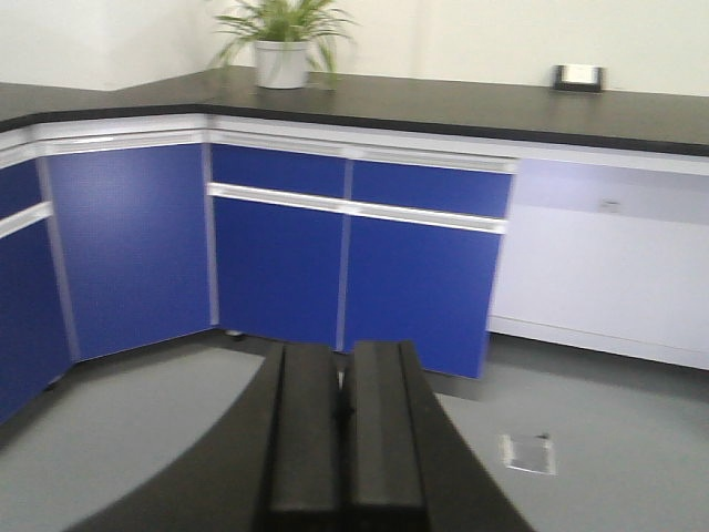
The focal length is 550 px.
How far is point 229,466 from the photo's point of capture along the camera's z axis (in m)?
0.075

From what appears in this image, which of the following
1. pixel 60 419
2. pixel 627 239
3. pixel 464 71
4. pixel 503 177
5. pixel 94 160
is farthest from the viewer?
pixel 464 71

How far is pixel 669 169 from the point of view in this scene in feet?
3.703

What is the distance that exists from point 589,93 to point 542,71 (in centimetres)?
18.4

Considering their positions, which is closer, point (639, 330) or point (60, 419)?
point (60, 419)

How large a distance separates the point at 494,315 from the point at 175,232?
1.026 metres

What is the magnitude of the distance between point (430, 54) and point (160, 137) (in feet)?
3.150

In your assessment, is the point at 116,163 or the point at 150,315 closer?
the point at 116,163

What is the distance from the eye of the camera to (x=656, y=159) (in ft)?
3.694

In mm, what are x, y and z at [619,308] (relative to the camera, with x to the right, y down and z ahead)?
(837, 200, 1647)

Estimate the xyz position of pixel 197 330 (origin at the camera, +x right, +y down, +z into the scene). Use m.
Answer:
(-0.435, 0.272, 1.673)

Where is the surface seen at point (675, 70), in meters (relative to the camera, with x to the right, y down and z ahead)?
(1.014, -0.519, 1.662)

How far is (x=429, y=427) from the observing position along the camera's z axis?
3.46 inches

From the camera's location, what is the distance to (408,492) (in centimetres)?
7.3

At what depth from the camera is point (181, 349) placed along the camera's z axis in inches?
68.40

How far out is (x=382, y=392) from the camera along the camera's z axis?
97 millimetres

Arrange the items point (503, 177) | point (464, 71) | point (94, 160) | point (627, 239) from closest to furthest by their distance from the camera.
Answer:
point (503, 177)
point (94, 160)
point (627, 239)
point (464, 71)

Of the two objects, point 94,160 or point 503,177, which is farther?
point 94,160

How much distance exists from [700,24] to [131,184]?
1.671 m

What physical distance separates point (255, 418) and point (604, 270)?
1.721 metres

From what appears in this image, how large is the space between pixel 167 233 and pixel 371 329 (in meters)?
0.622

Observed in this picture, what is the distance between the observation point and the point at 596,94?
1636 mm

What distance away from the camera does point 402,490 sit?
0.074 metres
